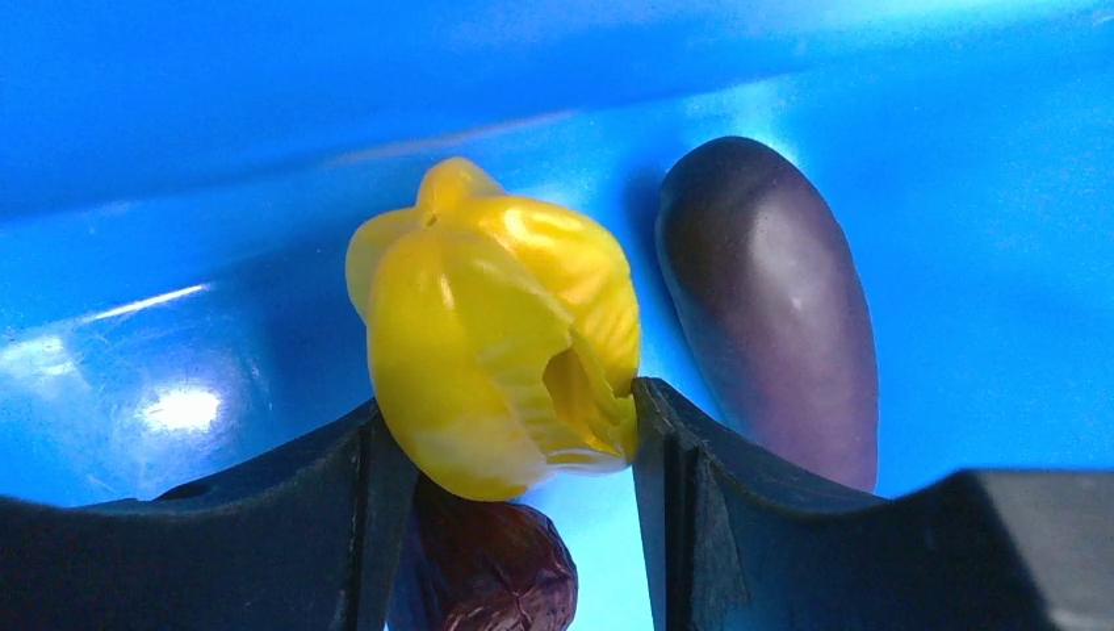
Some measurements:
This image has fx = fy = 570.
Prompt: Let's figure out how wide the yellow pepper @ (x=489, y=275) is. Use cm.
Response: 5.3

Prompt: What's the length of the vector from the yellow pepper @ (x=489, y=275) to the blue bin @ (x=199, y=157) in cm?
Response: 7.7

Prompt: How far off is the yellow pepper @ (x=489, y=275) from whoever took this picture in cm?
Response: 9.6

